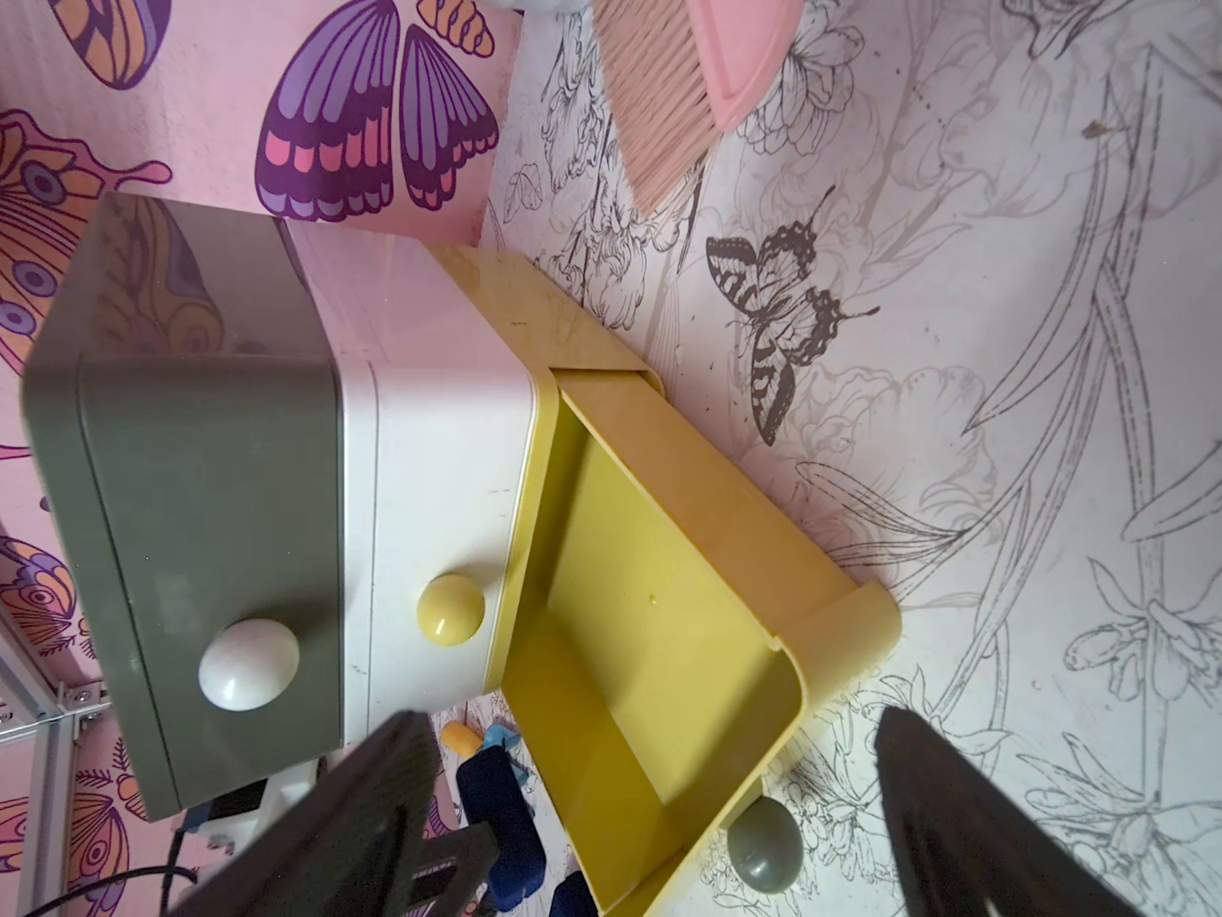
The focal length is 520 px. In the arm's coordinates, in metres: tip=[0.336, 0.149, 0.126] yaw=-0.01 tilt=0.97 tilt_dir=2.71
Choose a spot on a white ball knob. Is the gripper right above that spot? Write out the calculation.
White ball knob: at (250, 660)
Spot straight below the gripper: (949, 592)
Error right in the picture ~ -0.143 m
Error up in the picture ~ -0.025 m
Picture right, in the arm's axes = (cos(yaw), sin(yaw)) = (cos(-0.01), sin(-0.01)) = (1.000, -0.010)
Picture up, in the arm's axes = (-sin(yaw), cos(yaw)) = (0.010, 1.000)
Move = error right * picture right + error up * picture up = -0.143 * (1.000, -0.010) + (-0.025) * (0.010, 1.000) = (-0.143, -0.024) m
Goal = tip + move = (0.336, 0.149) + (-0.143, -0.024) = (0.193, 0.125) m
Length of the move = sqrt((-0.143)**2 + (-0.024)**2) = 0.145 m
Lined up (within 0.02 m)? 0.145 >= 0.02, so no
